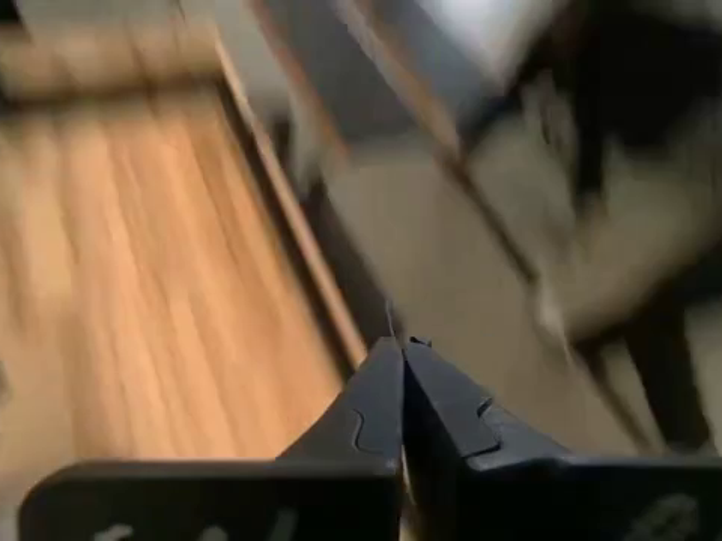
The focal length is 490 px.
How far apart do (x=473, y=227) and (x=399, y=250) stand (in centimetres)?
36.3

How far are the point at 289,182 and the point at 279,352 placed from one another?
0.276 meters

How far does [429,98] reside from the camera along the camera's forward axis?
2.441 m

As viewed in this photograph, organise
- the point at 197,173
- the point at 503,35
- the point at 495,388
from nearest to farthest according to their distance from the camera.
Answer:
the point at 197,173 < the point at 495,388 < the point at 503,35

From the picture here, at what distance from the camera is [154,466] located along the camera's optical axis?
0.115ft

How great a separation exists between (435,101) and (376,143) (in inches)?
18.53

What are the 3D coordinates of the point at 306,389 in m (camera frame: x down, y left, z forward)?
(0.139, 0.064, 0.565)

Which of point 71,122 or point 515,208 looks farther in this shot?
point 515,208

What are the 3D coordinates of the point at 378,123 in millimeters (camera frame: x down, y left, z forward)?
(-671, -78, 2235)

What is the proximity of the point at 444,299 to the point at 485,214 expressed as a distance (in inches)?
20.02

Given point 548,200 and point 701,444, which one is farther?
point 548,200

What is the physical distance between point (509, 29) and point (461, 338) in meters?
2.122

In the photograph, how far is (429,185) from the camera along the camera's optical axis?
2.132 meters

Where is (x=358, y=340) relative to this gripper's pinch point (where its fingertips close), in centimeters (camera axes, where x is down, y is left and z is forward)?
(6.8, 1.2, 49.5)

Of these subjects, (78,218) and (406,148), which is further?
(406,148)

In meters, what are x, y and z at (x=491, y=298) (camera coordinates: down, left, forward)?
(0.106, -0.493, 1.859)

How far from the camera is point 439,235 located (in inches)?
78.20

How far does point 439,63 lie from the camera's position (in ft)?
8.535

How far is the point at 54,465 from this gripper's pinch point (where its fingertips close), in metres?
0.507

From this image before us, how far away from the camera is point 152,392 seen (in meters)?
0.528

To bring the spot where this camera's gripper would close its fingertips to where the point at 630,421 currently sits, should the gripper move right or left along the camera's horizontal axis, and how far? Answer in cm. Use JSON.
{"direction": "right", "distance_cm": 92.4}

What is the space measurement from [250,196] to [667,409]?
1.731m

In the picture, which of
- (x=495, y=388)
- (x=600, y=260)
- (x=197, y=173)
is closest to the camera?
(x=197, y=173)

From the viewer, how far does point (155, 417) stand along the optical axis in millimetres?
515

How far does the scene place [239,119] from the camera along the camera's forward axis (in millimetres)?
783

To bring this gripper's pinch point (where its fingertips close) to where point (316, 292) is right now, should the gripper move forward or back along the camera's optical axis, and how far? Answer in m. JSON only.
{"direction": "forward", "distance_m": 0.521}

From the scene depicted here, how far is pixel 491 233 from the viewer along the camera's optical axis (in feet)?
6.716
